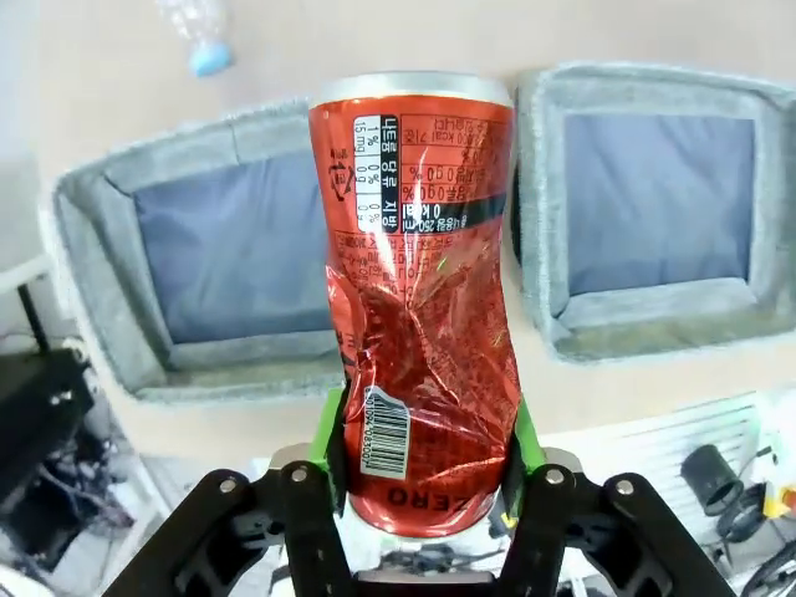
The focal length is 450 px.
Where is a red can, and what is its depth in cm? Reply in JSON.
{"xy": [413, 146], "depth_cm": 8.7}
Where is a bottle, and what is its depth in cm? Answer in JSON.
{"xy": [197, 19], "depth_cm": 27.3}
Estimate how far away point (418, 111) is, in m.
0.085
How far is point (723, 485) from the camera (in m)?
0.559
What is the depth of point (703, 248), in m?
0.357
